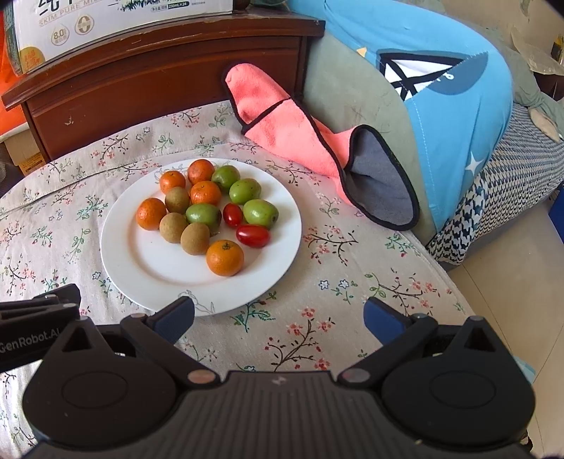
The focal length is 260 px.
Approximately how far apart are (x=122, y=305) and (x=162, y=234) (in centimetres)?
7.7

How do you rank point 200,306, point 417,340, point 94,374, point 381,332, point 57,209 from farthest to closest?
point 57,209 → point 200,306 → point 381,332 → point 417,340 → point 94,374

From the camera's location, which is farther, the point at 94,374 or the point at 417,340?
the point at 417,340

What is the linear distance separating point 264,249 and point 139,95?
28.9cm

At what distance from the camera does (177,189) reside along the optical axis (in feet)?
0.830

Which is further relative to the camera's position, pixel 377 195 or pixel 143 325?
pixel 377 195

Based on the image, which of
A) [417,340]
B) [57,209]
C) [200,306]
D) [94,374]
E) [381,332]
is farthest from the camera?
[57,209]

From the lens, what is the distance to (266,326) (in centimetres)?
20.5

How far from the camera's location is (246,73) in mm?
319

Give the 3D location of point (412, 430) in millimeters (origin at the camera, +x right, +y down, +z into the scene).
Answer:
(26, 38, 36)

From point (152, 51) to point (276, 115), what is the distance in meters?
0.202

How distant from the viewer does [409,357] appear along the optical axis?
6.4 centimetres

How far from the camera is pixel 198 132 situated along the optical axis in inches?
13.66

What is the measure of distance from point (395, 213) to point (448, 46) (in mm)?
200

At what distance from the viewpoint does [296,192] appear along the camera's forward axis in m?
0.311

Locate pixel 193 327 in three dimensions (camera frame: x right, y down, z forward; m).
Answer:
(-0.068, 0.072, 0.195)

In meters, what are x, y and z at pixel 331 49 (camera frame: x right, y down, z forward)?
(0.079, -0.280, 0.314)

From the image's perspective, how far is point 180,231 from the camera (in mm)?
230

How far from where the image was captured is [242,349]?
191mm

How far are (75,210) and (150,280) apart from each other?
17.6 centimetres

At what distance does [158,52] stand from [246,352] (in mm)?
371

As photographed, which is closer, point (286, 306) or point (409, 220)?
point (286, 306)

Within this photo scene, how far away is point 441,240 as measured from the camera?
1.153ft
